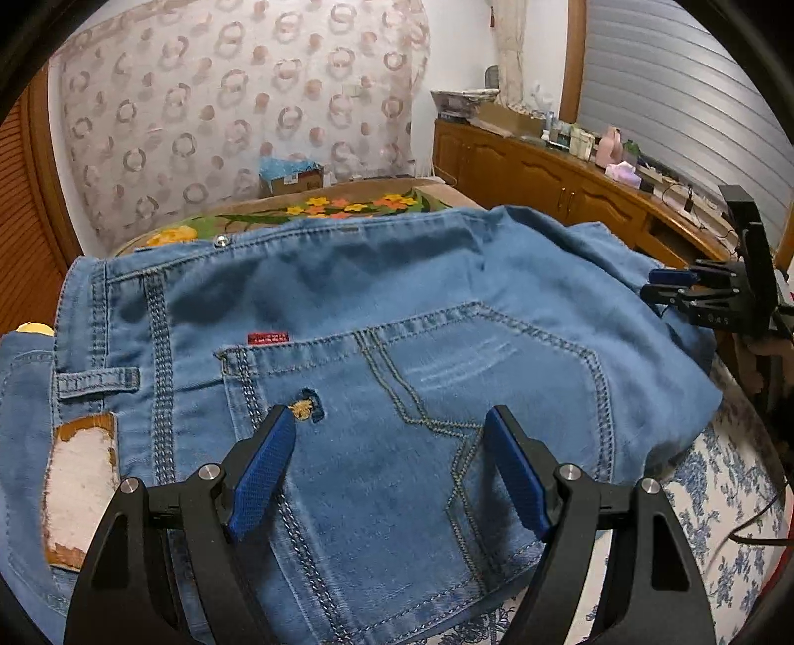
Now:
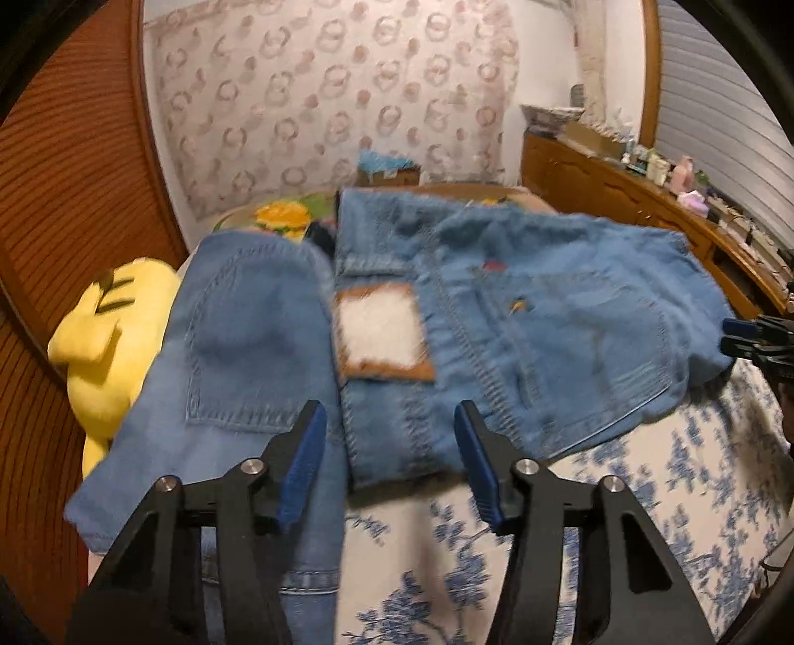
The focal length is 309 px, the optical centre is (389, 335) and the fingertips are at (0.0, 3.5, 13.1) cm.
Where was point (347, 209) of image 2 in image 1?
[70, 292]
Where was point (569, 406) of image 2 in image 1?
[387, 592]
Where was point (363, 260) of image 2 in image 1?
[77, 374]
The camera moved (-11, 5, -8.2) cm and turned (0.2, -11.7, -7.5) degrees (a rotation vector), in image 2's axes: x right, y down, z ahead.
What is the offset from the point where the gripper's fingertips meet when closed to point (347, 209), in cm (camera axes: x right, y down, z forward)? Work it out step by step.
Match in image 1: (70, 292)
Lens distortion: too large to triangulate
Estimated depth: about 20.2 cm
Right of the camera: about -2.9 cm
Down from the camera: about -8.8 cm
From the fingertips = (right, down, depth) - fingertips = (-2.9, -8.8, 20.2) - (0.0, 3.5, 13.1) = (-2.9, -12.3, 7.1) cm
Would the fingertips close on that exact spot? no
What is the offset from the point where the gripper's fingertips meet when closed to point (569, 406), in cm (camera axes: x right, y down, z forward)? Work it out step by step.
Match in image 1: (387, 592)
Lens distortion: too large to triangulate
Estimated depth: about 17.0 cm
Right of the camera: about 11.6 cm
Down from the camera: about 4.6 cm
From the fingertips = (right, down, depth) - fingertips = (11.6, 4.6, 17.0) - (0.0, 3.5, 13.1) = (11.6, 1.1, 3.9) cm
Would the fingertips close on that exact spot? no
